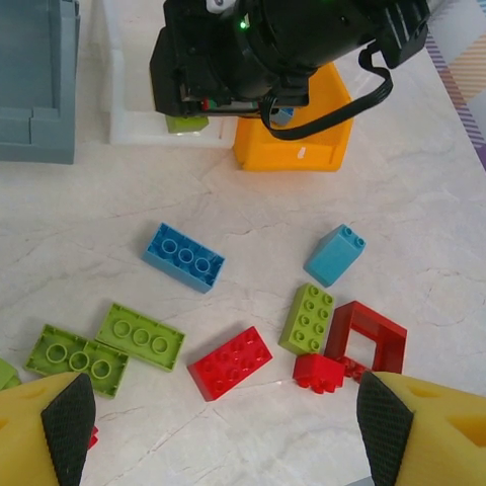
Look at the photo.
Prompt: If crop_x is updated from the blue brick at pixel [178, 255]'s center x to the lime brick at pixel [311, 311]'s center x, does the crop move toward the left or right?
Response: Right

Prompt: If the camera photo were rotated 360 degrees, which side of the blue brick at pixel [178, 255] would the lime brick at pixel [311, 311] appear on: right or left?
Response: Right

